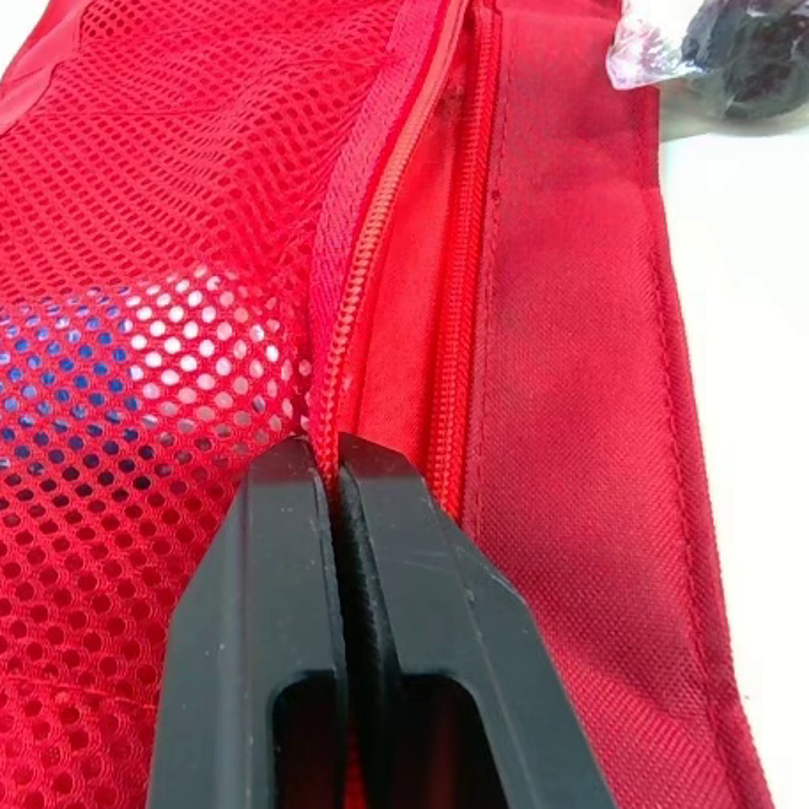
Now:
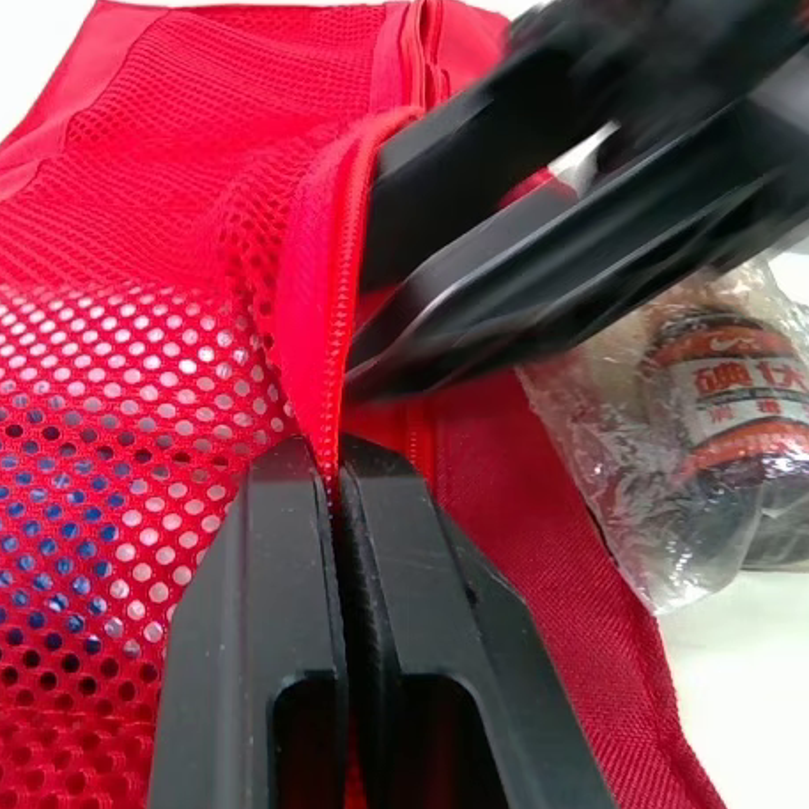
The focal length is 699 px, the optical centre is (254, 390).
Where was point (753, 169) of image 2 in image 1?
out of view
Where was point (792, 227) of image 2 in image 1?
out of view
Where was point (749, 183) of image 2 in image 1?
out of view
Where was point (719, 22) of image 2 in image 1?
out of view
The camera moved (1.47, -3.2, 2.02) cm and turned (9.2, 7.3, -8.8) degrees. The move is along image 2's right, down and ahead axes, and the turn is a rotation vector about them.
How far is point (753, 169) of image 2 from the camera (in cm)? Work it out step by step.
Same point in image 1: out of view, so can't triangulate
Estimated depth ≈ 9.3 cm
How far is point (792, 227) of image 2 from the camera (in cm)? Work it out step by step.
Same point in image 1: out of view, so can't triangulate
Estimated depth ≈ 10.1 cm
